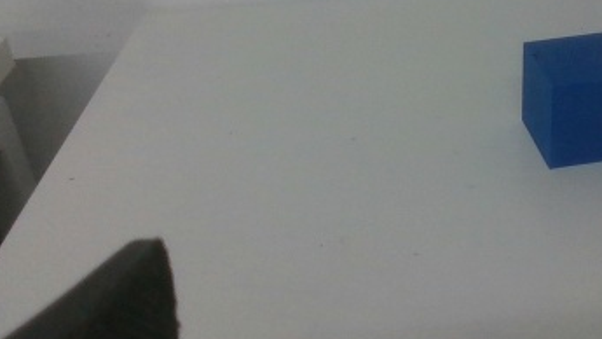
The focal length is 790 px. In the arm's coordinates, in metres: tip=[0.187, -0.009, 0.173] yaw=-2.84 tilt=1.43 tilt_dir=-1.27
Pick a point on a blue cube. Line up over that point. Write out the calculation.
Blue cube: at (583, 74)
Where the gripper would land: below the picture
Gap right in the picture ≈ 0.086 m
Gap up in the picture ≈ 0.259 m
Picture right, in the arm's axes = (cos(yaw), sin(yaw)) = (cos(-2.84), sin(-2.84)) = (-0.955, -0.297)
Picture up, in the arm's axes = (-sin(yaw), cos(yaw)) = (0.297, -0.955)
Move = gap right × picture right + gap up × picture up = 0.086 × (-0.955, -0.297) + 0.259 × (0.297, -0.955) = (-0.005, -0.273) m
New position = tip + move = (0.187, -0.009) + (-0.005, -0.273) = (0.182, -0.282) m
Distance to move = √((-0.005)² + (-0.273)²) = 0.273 m
Lined up already (within 0.02 m)? 0.273 ≥ 0.02, so no
